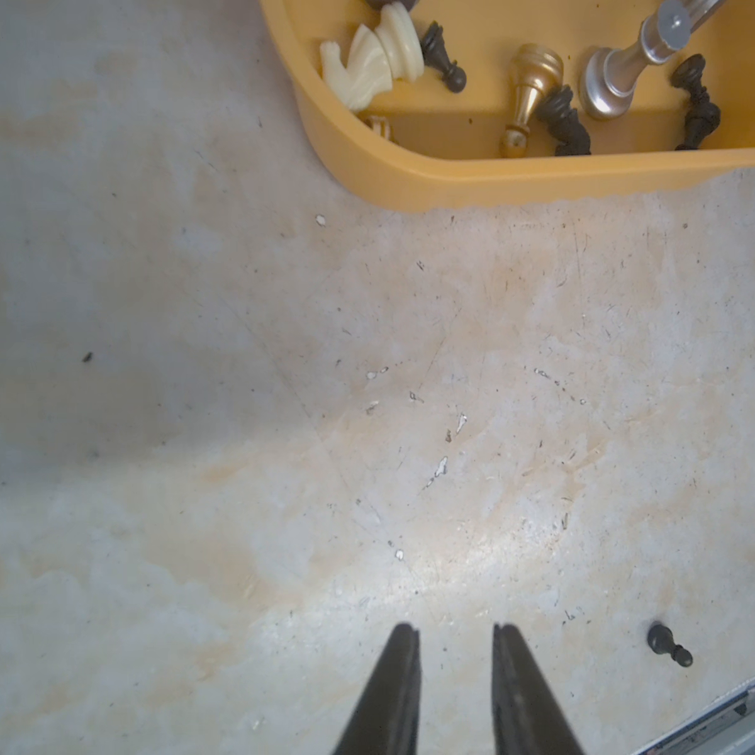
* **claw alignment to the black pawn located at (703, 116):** right by 13.9 centimetres, then up by 10.9 centimetres
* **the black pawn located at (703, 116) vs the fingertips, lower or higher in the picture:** higher
